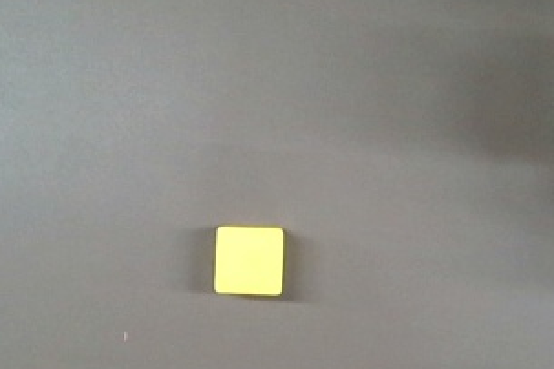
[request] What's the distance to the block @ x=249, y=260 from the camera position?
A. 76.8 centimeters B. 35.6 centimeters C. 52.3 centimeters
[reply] C. 52.3 centimeters
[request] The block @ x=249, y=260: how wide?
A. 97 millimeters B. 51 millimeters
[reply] B. 51 millimeters
